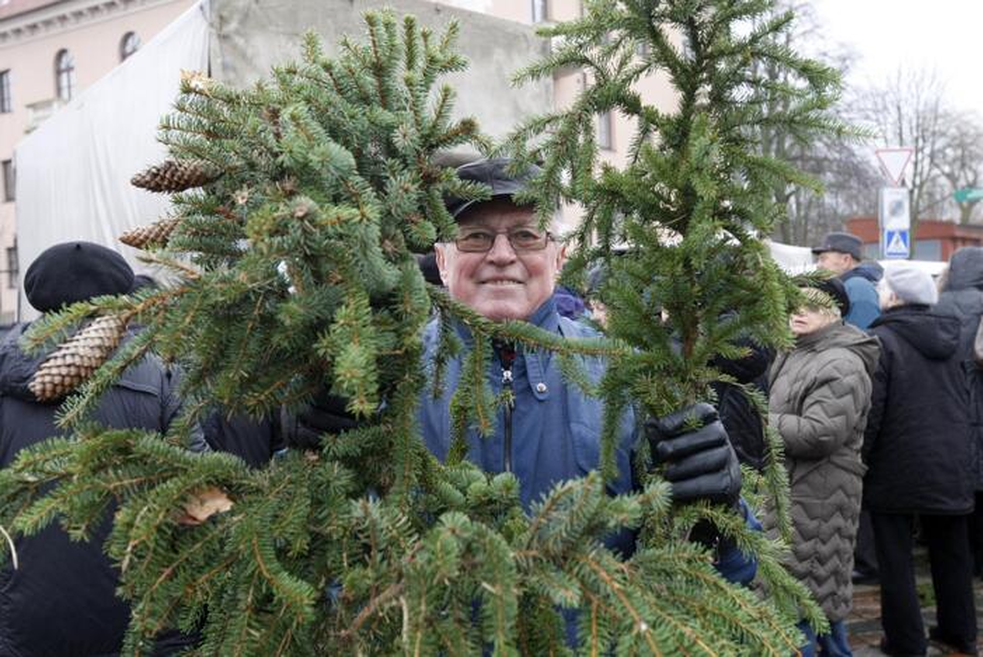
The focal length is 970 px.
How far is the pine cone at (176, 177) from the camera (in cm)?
167.0
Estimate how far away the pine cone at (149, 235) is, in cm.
169.0
